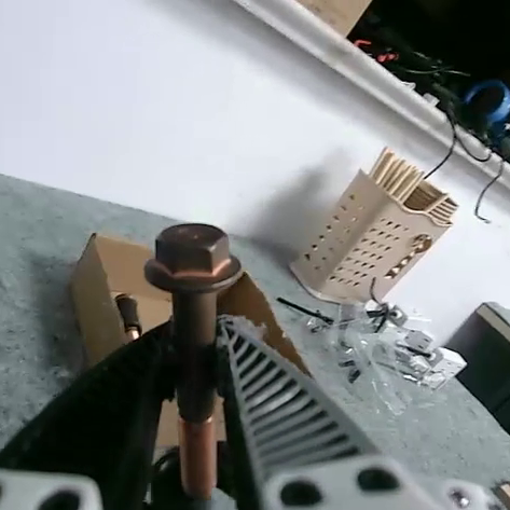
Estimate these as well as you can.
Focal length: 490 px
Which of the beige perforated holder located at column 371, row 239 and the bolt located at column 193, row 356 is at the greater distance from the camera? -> I'd go with the beige perforated holder.
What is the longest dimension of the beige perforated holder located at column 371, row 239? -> Somewhere around 19.3 centimetres.
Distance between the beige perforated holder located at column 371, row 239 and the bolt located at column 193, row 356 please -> Looks like 47.5 centimetres.
